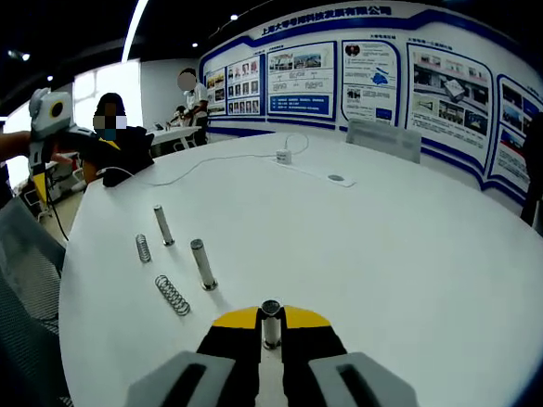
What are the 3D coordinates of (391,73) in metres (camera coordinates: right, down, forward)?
(1.199, -1.346, 1.383)

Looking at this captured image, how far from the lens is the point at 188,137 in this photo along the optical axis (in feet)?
7.366

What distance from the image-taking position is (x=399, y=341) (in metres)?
0.114

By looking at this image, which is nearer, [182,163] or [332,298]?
[332,298]

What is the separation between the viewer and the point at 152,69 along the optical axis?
3069 mm

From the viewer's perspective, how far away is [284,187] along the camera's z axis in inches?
16.08

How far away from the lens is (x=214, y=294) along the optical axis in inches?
6.88

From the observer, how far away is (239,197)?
1.195 feet

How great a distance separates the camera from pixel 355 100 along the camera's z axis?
5.956 feet

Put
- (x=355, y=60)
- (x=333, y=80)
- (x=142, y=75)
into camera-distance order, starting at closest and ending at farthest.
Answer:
1. (x=355, y=60)
2. (x=333, y=80)
3. (x=142, y=75)

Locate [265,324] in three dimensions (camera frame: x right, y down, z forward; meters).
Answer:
(-0.004, 0.078, 0.109)

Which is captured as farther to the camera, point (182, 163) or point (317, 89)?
point (317, 89)

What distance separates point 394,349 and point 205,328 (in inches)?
6.69

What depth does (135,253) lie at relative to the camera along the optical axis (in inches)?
8.66

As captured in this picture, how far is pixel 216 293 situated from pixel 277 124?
114.77 inches

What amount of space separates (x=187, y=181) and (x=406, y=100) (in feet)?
6.725

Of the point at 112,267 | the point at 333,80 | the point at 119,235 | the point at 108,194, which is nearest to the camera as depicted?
the point at 112,267

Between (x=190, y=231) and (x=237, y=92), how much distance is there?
3.619 meters

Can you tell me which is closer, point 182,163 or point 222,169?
point 222,169

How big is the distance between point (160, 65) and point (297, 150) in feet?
15.455

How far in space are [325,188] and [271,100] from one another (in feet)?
9.064

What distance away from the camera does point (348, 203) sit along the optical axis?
1.135ft

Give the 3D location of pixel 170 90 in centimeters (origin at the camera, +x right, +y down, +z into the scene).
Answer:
(-234.6, -269.0, 358.6)
